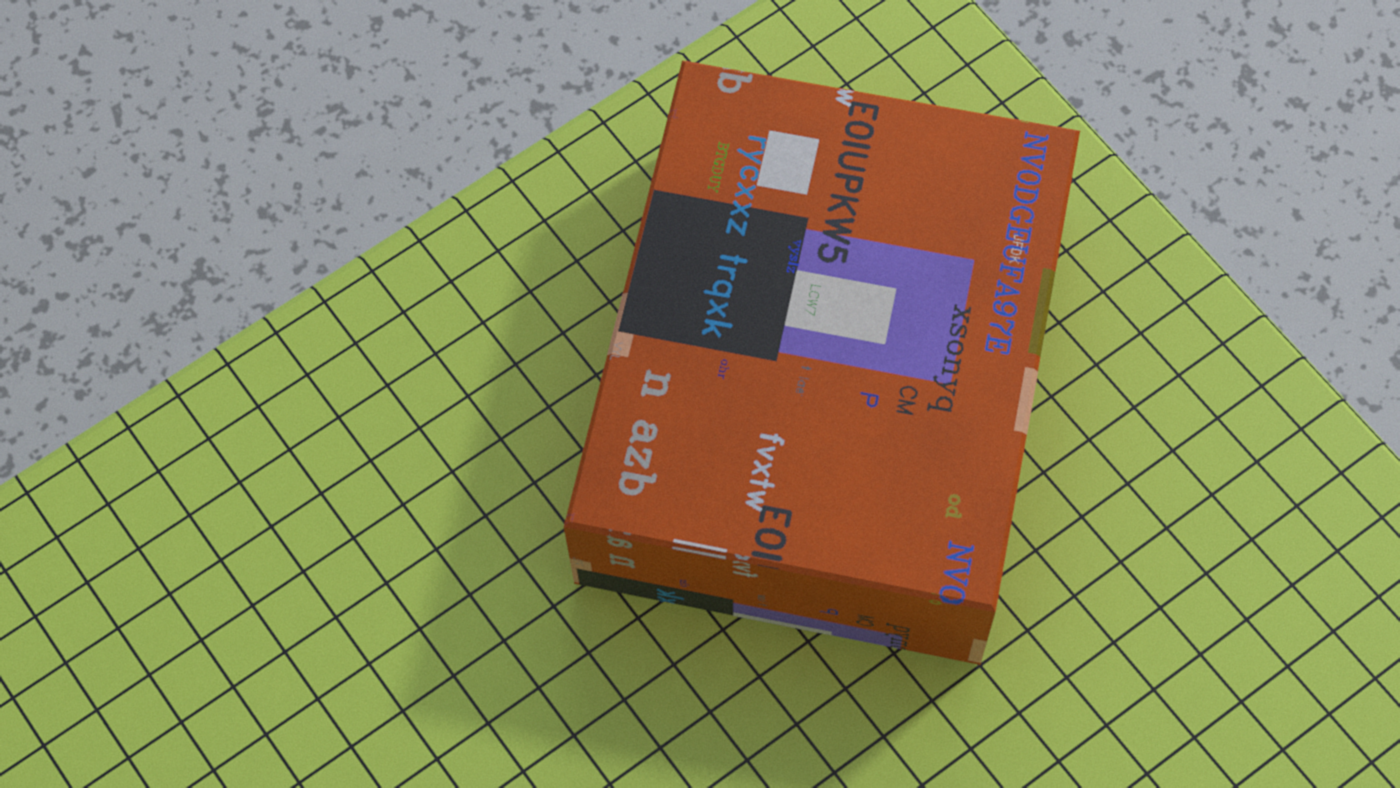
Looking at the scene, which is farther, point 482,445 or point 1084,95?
point 1084,95

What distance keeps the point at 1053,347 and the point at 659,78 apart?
8.5cm

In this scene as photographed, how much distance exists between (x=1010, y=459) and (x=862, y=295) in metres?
0.036

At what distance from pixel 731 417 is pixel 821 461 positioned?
16mm

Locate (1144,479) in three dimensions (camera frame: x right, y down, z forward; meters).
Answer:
(0.073, 0.014, 0.403)

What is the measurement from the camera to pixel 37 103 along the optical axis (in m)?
1.229

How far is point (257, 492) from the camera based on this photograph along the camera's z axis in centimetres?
40.5

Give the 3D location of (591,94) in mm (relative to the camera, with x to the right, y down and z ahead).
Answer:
(-54, -150, 1226)

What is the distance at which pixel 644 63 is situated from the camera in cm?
123.3

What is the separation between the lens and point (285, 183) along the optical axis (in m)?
1.208

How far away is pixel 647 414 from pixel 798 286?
0.032 metres

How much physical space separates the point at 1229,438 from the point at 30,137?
92.8 centimetres

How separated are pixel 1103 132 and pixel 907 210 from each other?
0.842 m

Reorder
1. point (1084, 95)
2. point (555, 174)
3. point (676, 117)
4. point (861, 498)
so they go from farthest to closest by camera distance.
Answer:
point (1084, 95), point (555, 174), point (676, 117), point (861, 498)

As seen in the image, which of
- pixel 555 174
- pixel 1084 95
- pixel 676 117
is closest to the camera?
pixel 676 117

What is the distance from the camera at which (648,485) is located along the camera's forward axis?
375 mm

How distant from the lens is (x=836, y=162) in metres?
0.397

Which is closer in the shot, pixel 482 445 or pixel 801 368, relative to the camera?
pixel 801 368

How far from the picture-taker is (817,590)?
0.374m

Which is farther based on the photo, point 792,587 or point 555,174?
point 555,174

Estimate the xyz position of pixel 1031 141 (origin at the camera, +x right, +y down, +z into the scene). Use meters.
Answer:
(0.054, -0.041, 0.398)

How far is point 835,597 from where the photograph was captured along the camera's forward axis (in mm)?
376

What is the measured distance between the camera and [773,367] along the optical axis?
1.254 feet
